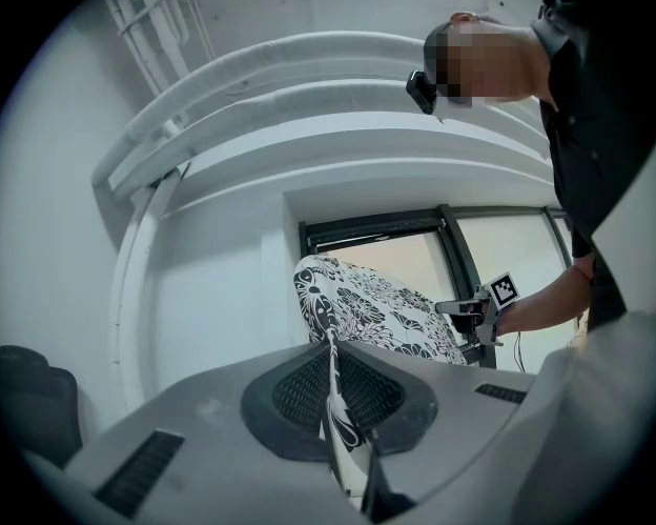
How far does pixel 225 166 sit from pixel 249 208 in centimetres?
29.8

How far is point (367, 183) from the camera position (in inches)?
26.44

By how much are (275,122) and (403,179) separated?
67.1 cm

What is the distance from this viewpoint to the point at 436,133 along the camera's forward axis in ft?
1.952

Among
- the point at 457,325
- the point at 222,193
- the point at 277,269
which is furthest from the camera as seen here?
the point at 222,193

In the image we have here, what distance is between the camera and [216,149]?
2.191 feet

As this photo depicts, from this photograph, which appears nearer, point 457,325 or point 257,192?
point 457,325

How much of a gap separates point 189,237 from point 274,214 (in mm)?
500

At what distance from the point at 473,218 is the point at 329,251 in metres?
0.847

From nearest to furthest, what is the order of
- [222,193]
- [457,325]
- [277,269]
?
[457,325]
[277,269]
[222,193]

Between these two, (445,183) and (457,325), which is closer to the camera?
(457,325)

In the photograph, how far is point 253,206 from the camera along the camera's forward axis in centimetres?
65.2

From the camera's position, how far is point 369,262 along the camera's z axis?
32.08 inches

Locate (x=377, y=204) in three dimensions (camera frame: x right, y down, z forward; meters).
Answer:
(0.261, -0.304, 0.784)

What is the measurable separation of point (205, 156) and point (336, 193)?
0.788 meters

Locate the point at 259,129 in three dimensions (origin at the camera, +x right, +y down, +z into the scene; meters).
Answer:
(-0.347, -0.671, 0.629)

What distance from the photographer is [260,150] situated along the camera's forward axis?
610 mm

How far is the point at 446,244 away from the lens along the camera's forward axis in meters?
0.701

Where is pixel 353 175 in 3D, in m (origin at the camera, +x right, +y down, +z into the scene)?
(0.113, -0.387, 0.647)

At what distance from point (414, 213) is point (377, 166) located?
12.25 inches

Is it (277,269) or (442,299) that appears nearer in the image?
(277,269)

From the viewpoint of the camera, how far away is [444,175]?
0.633 m

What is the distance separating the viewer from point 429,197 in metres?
0.718
